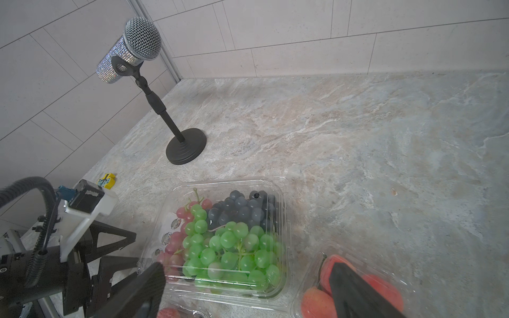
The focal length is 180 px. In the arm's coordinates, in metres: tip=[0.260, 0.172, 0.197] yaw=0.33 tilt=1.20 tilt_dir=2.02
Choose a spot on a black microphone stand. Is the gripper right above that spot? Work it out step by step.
Black microphone stand: at (186, 146)
Going straight down, the gripper lands at: (288, 308)
Error right in the image ≈ -0.212 m
Error up in the image ≈ 0.319 m
Image right, in the arm's axes = (cos(yaw), sin(yaw)) = (cos(0.33), sin(0.33)) = (0.946, 0.324)
Image up, in the arm's axes = (-sin(yaw), cos(yaw)) = (-0.324, 0.946)
Move = error right × image right + error up × image up = -0.212 × (0.946, 0.324) + 0.319 × (-0.324, 0.946) = (-0.304, 0.233) m
Target = tip + move = (0.260, 0.172) + (-0.304, 0.233) = (-0.044, 0.405) m
Length of the move = √((-0.304)² + 0.233²) = 0.383 m
Lined up (within 0.02 m)? 0.383 ≥ 0.02, so no
